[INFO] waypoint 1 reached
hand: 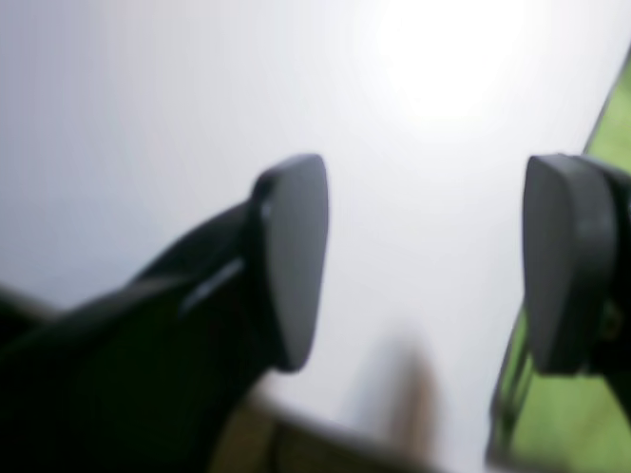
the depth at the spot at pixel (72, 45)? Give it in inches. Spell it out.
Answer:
Eight inches
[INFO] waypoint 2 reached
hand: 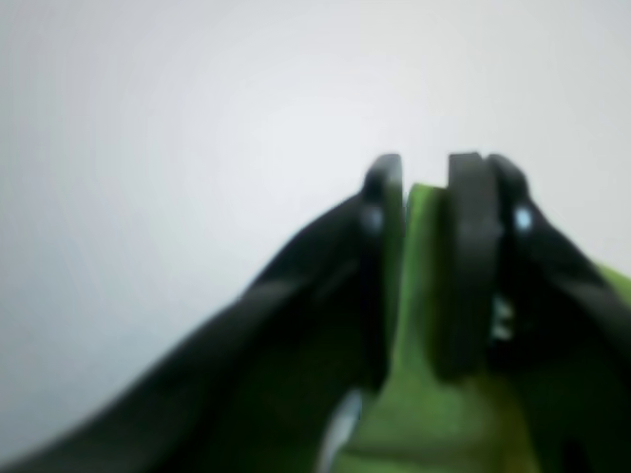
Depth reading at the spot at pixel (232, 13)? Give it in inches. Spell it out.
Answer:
Six inches
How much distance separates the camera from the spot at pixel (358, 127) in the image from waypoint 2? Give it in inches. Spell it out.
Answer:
Five inches
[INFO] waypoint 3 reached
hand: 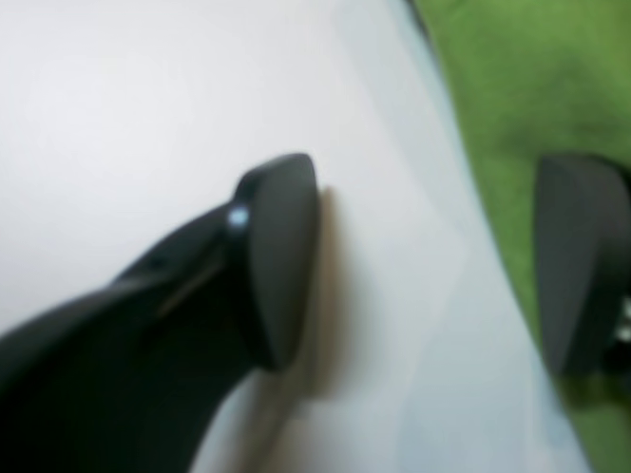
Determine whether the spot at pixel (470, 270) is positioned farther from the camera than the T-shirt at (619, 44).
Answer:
Yes
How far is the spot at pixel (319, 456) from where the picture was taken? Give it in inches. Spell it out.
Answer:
Four inches
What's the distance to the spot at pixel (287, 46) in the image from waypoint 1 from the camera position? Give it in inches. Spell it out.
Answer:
Eight inches
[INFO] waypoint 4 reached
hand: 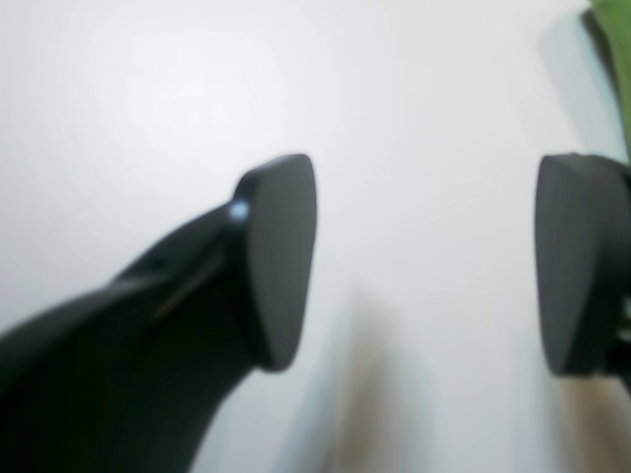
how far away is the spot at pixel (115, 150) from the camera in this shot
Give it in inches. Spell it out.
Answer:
Seven inches
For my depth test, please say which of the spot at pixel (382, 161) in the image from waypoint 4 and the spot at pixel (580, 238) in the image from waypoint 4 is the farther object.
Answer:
The spot at pixel (382, 161) in the image from waypoint 4
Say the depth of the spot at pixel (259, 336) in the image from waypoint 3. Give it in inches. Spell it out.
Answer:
Three inches
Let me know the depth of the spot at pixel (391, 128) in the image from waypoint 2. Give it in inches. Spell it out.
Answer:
Five inches
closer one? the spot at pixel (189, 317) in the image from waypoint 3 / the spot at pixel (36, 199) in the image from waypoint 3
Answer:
The spot at pixel (189, 317) in the image from waypoint 3
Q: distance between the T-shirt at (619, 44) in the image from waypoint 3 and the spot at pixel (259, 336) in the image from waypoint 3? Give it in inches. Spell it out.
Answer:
Three inches
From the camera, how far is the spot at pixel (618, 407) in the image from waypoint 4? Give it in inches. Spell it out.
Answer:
Five inches
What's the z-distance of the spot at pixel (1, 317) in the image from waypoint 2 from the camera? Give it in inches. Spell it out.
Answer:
Five inches
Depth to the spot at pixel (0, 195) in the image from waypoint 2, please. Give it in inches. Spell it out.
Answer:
Five inches
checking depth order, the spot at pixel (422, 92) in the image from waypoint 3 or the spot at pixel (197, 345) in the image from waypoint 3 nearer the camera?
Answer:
The spot at pixel (197, 345) in the image from waypoint 3
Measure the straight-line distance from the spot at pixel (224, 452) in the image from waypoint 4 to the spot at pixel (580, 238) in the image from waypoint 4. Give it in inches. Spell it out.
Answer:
Four inches
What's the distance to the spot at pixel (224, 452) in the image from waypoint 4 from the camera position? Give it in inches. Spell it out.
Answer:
Six inches
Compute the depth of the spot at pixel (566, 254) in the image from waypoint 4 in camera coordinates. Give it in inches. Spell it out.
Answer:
Three inches
